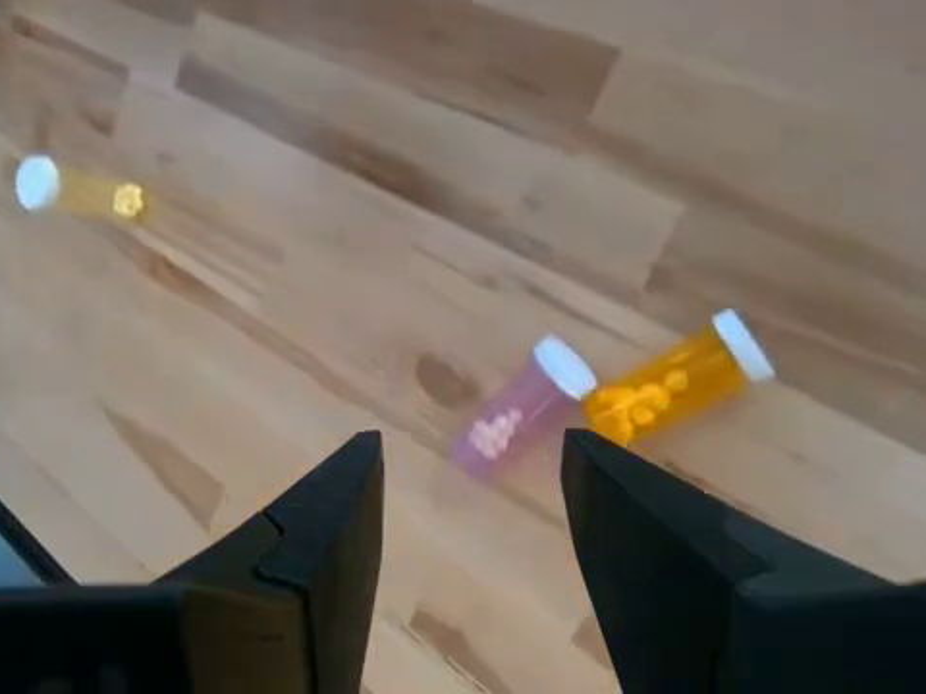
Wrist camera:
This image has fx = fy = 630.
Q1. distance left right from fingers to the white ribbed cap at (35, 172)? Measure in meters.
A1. left: 0.206

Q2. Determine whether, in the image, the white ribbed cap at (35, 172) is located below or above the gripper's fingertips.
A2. above

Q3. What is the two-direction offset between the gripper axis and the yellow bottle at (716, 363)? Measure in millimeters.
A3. right: 92 / down: 27

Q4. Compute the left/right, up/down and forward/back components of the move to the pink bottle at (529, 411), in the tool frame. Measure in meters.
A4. right: 0.033 / down: 0.061 / forward: 0.139

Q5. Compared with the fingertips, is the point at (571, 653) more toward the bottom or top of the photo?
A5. bottom

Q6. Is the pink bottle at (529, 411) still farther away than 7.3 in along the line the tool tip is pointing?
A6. nope

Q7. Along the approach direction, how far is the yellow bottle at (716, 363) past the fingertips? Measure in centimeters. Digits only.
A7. 10.8

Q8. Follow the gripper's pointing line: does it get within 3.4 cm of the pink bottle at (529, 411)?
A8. nope

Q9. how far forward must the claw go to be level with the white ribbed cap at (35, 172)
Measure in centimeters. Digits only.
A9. 22.6

